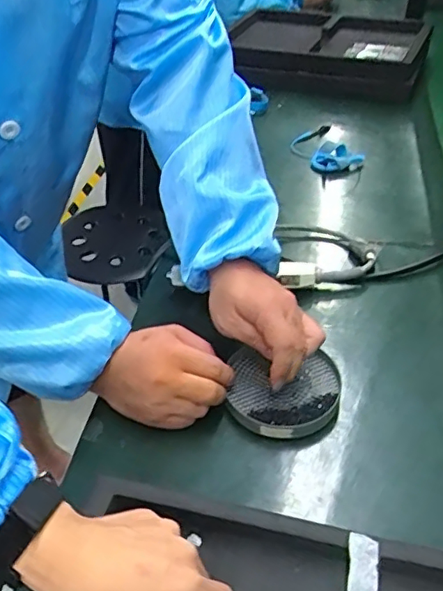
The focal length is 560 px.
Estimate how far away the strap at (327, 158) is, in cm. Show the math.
Opposite edges: (306, 131), (349, 174)
Actual span ≈ 10.2 cm
Span in pixels = √((349 - 306)² + (174 - 131)²) = 61 px
Distance = focal length · actual span / span in pixels = 560 · 10.2 / 61 = 93.6 cm
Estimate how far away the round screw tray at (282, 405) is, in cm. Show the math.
Opposite edges: (226, 394), (340, 394)
Actual span ≈ 11.1 cm
Span in pixels = 340 - 226 = 114 px
Distance = focal length · actual span / span in pixels = 560 · 11.1 / 114 = 54.5 cm
